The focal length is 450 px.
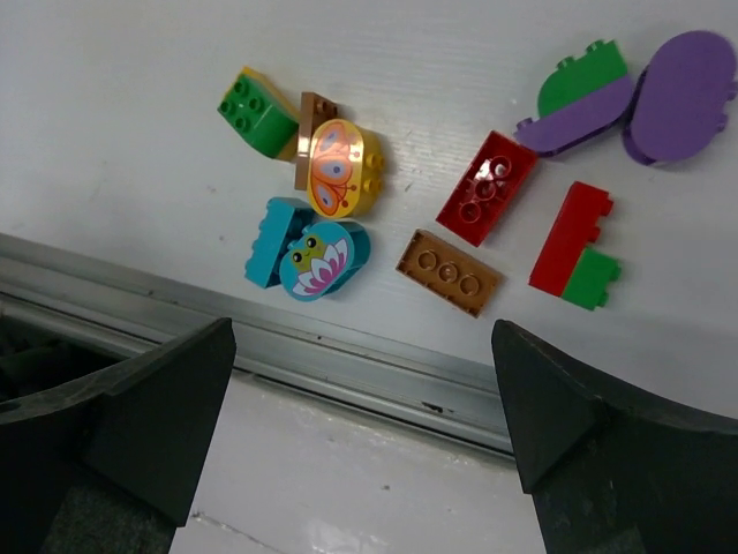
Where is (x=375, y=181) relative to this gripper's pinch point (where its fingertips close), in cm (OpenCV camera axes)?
(0.3, -8.0, 15.0)

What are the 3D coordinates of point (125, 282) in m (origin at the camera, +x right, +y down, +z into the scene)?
(-0.235, 0.008, 0.416)

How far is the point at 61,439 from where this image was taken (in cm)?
7.0

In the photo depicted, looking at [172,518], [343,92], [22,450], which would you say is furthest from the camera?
[343,92]

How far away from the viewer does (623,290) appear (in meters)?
0.273

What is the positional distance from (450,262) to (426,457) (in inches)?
5.62

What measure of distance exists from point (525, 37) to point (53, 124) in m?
0.415

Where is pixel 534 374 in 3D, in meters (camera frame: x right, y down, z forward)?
(0.038, 0.024, 0.110)

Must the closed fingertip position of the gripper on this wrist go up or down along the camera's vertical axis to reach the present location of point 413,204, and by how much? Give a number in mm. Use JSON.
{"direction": "up", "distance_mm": 66}

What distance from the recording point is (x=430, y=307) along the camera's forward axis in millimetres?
315

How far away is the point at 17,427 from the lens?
0.206ft

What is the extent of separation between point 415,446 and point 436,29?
0.934 feet

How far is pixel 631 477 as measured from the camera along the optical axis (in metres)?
0.067

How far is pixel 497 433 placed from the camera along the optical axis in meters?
0.319

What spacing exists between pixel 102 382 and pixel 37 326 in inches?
18.14

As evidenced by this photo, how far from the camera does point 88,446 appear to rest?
0.249ft

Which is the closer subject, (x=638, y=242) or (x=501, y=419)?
(x=638, y=242)

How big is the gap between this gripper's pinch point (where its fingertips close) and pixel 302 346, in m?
0.224

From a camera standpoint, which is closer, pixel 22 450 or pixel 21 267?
pixel 22 450

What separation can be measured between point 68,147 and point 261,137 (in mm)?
235

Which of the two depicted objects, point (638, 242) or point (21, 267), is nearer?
point (638, 242)

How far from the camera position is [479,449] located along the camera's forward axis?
321mm

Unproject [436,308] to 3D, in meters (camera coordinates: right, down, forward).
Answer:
(0.040, 0.024, 0.314)

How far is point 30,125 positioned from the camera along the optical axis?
0.424 meters

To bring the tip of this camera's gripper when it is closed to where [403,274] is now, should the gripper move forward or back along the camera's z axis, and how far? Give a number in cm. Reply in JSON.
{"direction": "forward", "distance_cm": 15.7}

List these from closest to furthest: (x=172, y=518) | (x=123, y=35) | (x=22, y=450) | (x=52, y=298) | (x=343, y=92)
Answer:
(x=22, y=450)
(x=172, y=518)
(x=343, y=92)
(x=123, y=35)
(x=52, y=298)

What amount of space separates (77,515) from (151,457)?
2.3 centimetres
